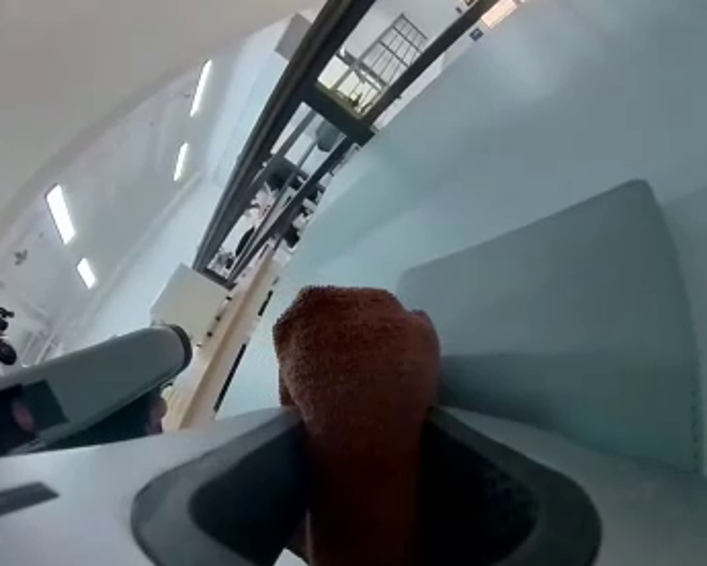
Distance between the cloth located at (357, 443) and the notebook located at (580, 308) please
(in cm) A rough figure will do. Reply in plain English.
The 3D distance between the cloth located at (357, 443) and the notebook located at (580, 308) comes to 9 centimeters.

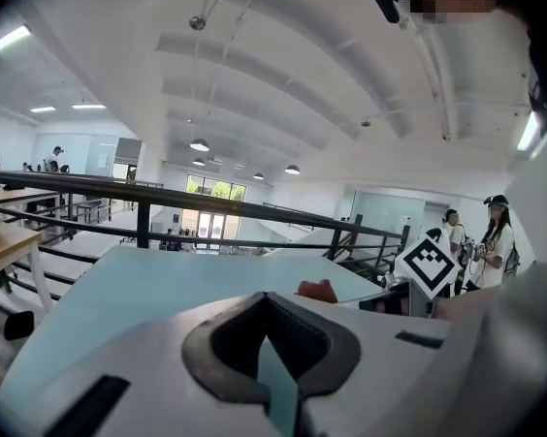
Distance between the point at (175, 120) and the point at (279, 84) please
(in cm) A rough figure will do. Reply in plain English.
The 3D distance between the point at (175, 120) and the point at (279, 84) comes to 389 centimeters.

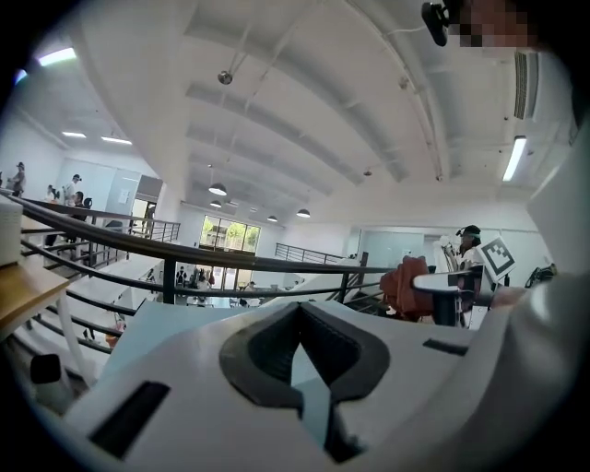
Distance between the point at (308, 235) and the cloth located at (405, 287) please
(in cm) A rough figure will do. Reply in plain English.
The 3D distance between the point at (308, 235) and the cloth located at (405, 287) comes to 644 centimeters.

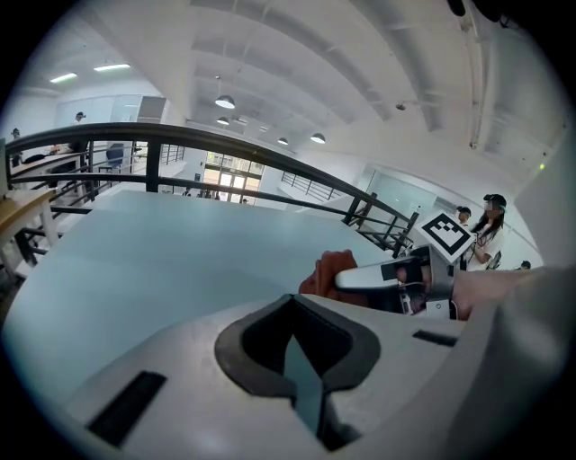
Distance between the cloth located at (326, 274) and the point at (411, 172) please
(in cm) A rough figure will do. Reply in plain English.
The 3D distance between the cloth located at (326, 274) and the point at (411, 172) comes to 473 centimeters.

